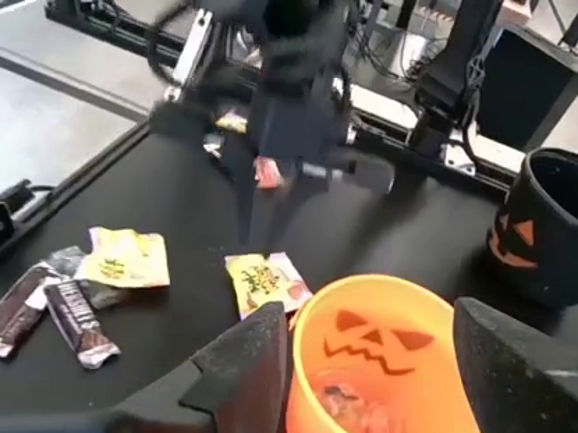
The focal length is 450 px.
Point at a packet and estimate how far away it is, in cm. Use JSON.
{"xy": [268, 280], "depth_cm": 46.4}
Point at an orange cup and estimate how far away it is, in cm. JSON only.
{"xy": [373, 325], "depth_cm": 38.9}
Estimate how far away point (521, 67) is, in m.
2.340
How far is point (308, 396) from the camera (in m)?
0.273
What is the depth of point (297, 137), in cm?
33.2
